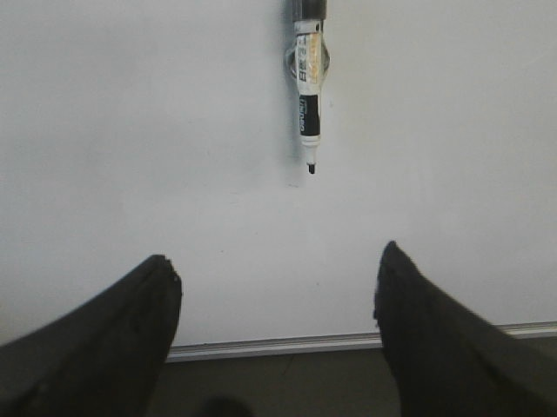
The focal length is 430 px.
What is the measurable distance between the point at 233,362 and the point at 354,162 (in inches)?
8.86

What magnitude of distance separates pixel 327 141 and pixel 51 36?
0.672ft

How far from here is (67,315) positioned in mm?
82

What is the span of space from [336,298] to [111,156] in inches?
8.99

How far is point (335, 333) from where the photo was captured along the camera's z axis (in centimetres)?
40.8

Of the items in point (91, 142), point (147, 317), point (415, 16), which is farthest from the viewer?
point (91, 142)

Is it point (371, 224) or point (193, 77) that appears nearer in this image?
point (193, 77)

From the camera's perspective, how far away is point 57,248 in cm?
35.9

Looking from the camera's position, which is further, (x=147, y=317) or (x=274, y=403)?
(x=274, y=403)

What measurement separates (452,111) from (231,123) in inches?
6.56

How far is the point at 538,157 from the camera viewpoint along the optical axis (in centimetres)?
34.2

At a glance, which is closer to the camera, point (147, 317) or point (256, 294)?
point (147, 317)

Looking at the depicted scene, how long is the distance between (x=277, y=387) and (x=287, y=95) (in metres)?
0.265

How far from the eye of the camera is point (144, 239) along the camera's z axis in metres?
0.359

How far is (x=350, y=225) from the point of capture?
36.1 centimetres

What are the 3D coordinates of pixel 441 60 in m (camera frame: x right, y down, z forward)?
(0.116, -0.092, 0.307)

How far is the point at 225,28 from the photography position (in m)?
0.292

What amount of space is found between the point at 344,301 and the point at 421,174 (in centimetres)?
13.7

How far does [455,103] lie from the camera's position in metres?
0.321

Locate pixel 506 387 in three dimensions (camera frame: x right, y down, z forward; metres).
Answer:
(0.034, 0.030, 0.064)

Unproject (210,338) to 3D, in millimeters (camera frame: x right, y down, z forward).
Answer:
(-65, 141, 406)

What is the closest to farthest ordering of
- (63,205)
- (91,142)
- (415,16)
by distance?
(415,16)
(91,142)
(63,205)

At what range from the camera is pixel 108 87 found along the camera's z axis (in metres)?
0.304
